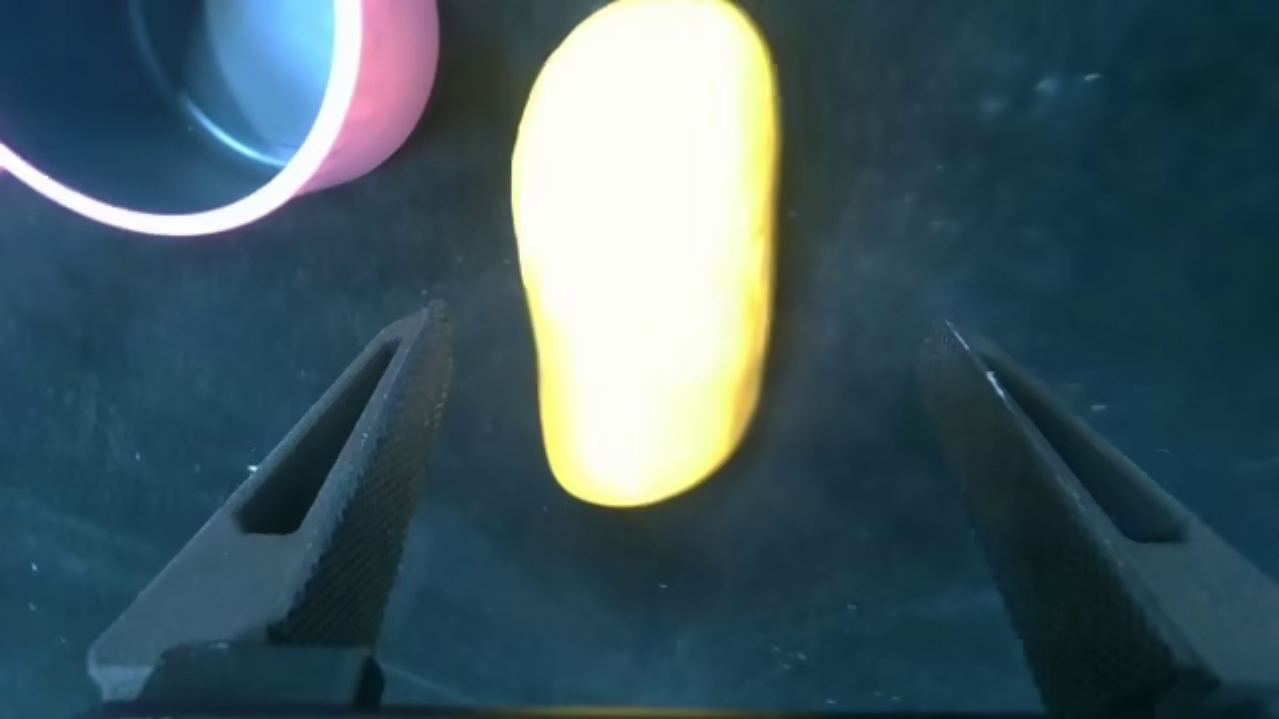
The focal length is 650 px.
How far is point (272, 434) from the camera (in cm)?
20.1
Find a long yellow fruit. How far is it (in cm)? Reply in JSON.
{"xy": [646, 146], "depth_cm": 12.0}
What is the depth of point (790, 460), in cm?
19.0
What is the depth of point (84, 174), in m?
0.130
